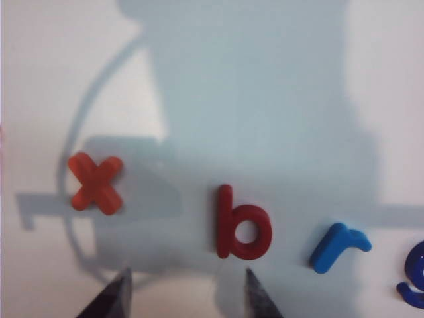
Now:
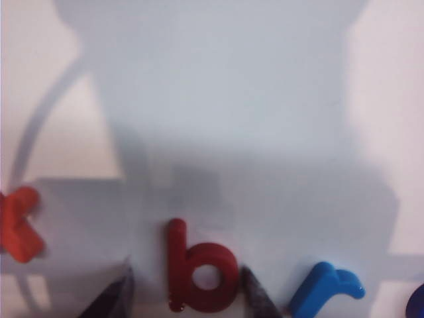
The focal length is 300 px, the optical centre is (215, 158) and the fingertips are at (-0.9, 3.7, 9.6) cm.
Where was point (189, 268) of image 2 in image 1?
[233, 225]
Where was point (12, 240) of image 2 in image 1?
[102, 197]
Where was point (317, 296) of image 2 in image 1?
[333, 248]
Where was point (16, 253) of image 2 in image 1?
[103, 208]
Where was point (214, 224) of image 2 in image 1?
[253, 190]
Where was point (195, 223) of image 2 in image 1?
[239, 188]
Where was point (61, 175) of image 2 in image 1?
[139, 149]
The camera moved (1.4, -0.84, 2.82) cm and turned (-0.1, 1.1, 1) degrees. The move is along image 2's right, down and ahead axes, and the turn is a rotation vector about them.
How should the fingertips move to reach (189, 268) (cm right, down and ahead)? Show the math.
In image 1: (233, 225)
Lens distortion: small
With the camera's turn undone = (233, 225) rotated by (0.1, -1.1, -1) degrees = (228, 224)
Shift in y = 224 - 268 = -44 px
Pixels from centre = 224 - 158 = 66 px
Depth = (focal length * move down - pixels from centre * move ahead) / shift = (300 * (-0.84) - 66 * 2.82) / (-44) = (-252 - 186.12) / (-44) = -438.12 / (-44) = 10.0 cm
Right of the camera = (x - centre x) * depth / focal length = (189 - 215) * 10.0 / 300 = -0.9 cm
Down from the camera = (y - centre y) * depth / focal length = (268 - 158) * 10.0 / 300 = 3.7 cm
Offset = (right, down, depth) - fingertips = (-0.9, 3.7, 10.0) - (-0.9, 3.7, 9.6) = (0.0, 0.0, 0.4) cm
Between the fingers? yes
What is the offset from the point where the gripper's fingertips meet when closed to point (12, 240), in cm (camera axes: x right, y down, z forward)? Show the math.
In image 1: (102, 197)
Lens distortion: small
With the camera's turn undone = (102, 197) rotated by (0.1, -1.1, -1) degrees = (96, 199)
Shift in x = 96 - 12 = 84 px
Pixels from centre = 96 - 215 = -119 px
Depth = (focal length * move right - pixels from centre * move ahead) / shift = (300 * 1.4 - (-119) * 2.82) / 84 = (420 - (-335.58)) / 84 = 755.58 / 84 = 9.0 cm
Right of the camera = (x - centre x) * depth / focal length = (12 - 215) * 9.0 / 300 = -6.1 cm
Down from the camera = (y - centre y) * depth / focal length = (240 - 158) * 9.0 / 300 = 2.5 cm
Offset = (right, down, depth) - fingertips = (-6.1, 2.5, 9.0) - (-0.9, 3.7, 9.6) = (-5.2, -1.2, -0.6) cm
Between the fingers? no
